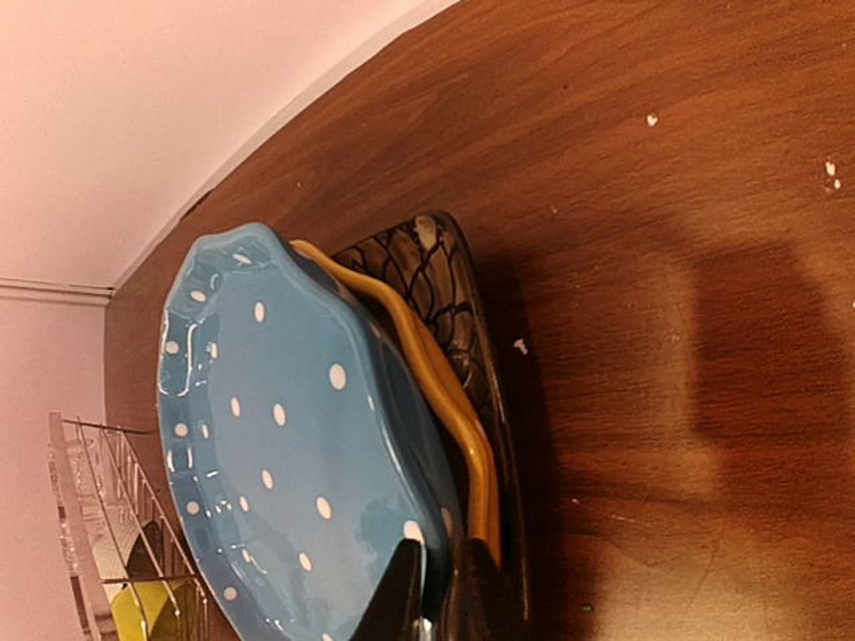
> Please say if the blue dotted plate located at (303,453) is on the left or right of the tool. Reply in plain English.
Measured against the claw, the blue dotted plate located at (303,453) lies left.
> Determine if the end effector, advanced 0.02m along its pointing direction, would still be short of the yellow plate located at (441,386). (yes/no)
Yes
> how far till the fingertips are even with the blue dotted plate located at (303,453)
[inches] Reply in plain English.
The axial distance from the jaws to the blue dotted plate located at (303,453) is 1.9in.
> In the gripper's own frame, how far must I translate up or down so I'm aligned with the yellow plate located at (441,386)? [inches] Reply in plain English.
In the gripper's own frame, the vertical correction needed to align with the yellow plate located at (441,386) is 1.0in up.
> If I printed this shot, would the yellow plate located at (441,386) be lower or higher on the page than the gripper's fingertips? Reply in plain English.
In the shot, the yellow plate located at (441,386) appears higher than the gripper's fingertips.
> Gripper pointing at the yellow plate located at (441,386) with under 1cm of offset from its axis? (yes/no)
No
